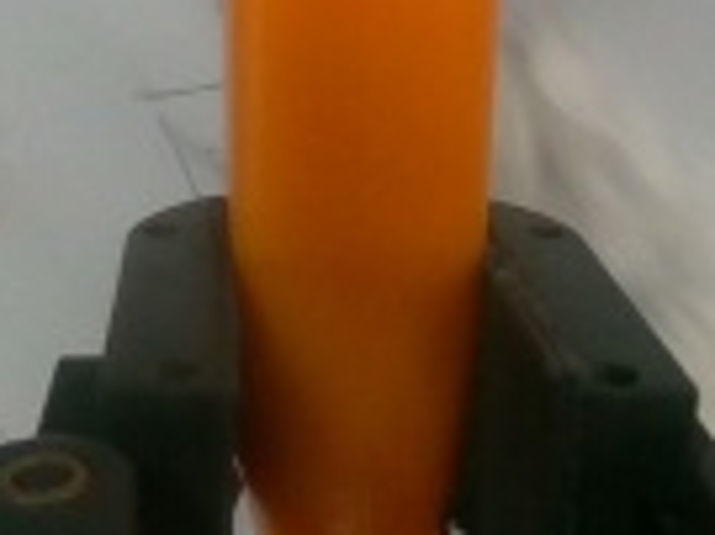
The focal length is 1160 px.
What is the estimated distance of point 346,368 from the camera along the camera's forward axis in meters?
0.09

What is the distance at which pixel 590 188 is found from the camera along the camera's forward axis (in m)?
0.15

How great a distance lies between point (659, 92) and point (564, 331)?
2.90 inches

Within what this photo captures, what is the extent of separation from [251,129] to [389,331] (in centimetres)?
2.0

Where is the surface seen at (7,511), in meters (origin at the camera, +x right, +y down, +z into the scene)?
(-0.021, 0.014, 0.067)

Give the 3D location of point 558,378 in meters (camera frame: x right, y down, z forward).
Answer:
(0.013, 0.007, 0.079)

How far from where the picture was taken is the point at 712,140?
0.482ft

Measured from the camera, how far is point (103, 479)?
0.07m

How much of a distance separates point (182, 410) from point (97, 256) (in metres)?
0.10

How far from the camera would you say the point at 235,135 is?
9.4cm

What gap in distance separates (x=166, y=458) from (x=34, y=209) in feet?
0.36

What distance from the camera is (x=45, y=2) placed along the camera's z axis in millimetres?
178

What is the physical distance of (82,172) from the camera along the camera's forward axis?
0.17 meters

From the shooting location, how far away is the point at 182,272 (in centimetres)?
9.3

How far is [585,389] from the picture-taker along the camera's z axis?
77 millimetres

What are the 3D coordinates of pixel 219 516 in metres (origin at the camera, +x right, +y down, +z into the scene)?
(-0.010, 0.017, 0.078)

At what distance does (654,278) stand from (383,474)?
0.211ft

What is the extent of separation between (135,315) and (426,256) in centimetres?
2.4
